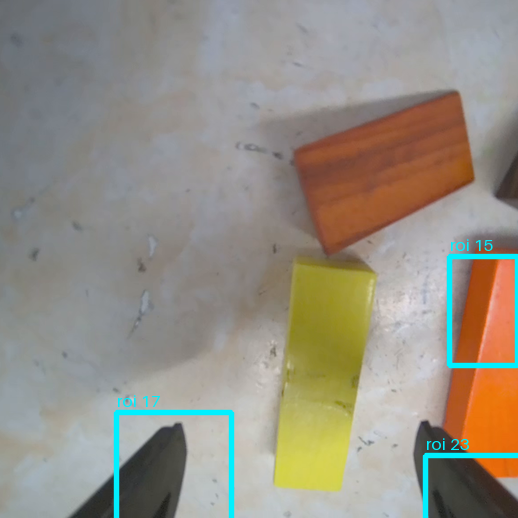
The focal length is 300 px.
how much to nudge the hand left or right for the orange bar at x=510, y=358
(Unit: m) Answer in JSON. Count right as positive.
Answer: {"right_m": 0.078}
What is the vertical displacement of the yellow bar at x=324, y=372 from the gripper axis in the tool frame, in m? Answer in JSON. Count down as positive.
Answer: {"down_m": -0.013}
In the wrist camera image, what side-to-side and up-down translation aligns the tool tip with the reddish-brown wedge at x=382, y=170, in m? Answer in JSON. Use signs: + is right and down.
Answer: {"right_m": 0.027, "down_m": -0.072}
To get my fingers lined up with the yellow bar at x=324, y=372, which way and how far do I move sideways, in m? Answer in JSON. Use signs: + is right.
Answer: {"right_m": 0.011}
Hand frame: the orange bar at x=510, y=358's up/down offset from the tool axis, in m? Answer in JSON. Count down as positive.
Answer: {"down_m": -0.012}
